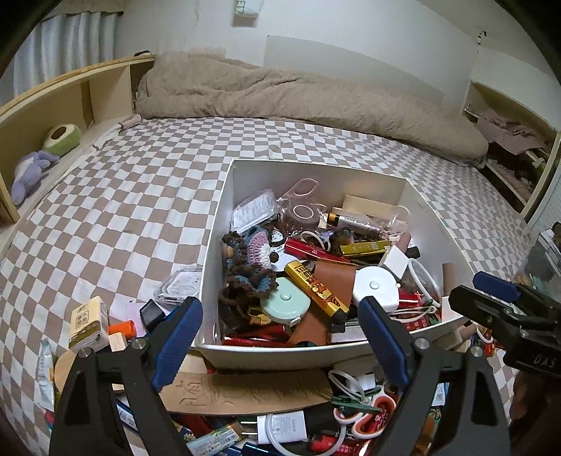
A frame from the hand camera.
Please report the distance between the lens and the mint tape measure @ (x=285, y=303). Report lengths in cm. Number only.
19.6
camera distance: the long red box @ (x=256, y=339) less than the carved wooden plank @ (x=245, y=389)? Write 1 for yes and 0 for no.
0
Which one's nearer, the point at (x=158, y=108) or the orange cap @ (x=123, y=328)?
orange cap @ (x=123, y=328)
